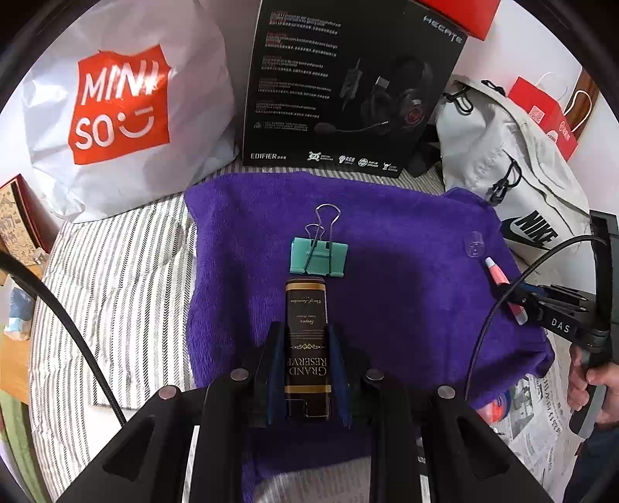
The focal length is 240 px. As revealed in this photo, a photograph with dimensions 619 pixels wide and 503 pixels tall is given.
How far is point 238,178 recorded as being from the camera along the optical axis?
18.0cm

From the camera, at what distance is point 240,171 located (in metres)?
0.240

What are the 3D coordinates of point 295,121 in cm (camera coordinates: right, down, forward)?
(-1.0, -14.9, 20.7)

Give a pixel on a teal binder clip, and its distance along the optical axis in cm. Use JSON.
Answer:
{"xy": [318, 256], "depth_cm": 17.6}

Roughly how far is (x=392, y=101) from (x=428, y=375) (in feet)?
0.867

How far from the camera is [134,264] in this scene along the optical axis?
0.162 meters

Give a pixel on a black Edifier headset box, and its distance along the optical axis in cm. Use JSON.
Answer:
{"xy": [344, 85], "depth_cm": 17.7}

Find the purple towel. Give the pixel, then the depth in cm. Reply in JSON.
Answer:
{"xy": [406, 290], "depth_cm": 19.2}

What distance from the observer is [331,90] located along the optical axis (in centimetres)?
18.1

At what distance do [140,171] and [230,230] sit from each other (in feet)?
0.312

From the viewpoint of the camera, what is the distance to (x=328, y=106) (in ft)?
0.646

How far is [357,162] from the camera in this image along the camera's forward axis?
10.49 inches

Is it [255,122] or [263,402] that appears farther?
[255,122]

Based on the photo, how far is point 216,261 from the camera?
0.142 metres

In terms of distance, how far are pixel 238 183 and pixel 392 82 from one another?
0.186 metres

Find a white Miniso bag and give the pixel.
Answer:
[124, 112]

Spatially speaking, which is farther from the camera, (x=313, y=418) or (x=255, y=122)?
(x=255, y=122)

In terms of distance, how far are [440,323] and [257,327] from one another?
0.504 ft

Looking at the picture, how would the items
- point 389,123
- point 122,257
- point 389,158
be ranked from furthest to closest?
point 389,158 → point 389,123 → point 122,257

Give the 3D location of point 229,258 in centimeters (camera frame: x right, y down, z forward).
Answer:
(-5.2, -0.7, 15.5)

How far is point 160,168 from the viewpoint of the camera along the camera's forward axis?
0.157 meters
